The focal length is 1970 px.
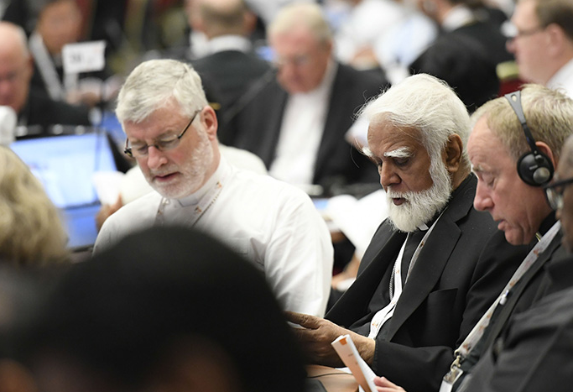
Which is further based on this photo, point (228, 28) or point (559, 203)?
point (228, 28)

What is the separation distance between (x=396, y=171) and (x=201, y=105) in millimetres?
985

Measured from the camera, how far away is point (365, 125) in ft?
30.6

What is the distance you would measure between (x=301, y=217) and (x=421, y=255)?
25.4 inches

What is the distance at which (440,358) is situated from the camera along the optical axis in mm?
5548

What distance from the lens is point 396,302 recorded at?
6030 millimetres

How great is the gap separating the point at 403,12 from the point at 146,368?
16.4 m

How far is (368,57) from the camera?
1540 centimetres

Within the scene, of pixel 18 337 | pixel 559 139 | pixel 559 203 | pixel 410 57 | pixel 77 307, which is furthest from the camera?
pixel 410 57

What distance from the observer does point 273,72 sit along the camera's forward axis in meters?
12.6

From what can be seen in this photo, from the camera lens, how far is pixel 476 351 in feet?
16.9

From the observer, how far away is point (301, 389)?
1.94m

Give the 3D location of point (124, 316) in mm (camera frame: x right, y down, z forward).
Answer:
(-154, 115, 1874)

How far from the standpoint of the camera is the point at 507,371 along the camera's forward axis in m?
3.97

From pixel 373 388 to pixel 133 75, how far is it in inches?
93.1

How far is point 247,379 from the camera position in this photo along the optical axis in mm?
1887

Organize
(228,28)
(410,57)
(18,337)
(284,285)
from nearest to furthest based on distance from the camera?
(18,337) < (284,285) < (228,28) < (410,57)

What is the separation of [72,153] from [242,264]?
7136 millimetres

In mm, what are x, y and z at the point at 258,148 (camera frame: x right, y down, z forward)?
(-167, -283, 11912)

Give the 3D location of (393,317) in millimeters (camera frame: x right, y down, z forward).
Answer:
(321, 367, 5944)

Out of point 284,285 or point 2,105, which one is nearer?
point 284,285

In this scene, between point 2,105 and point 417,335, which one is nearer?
point 417,335

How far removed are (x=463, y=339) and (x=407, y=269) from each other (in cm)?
59
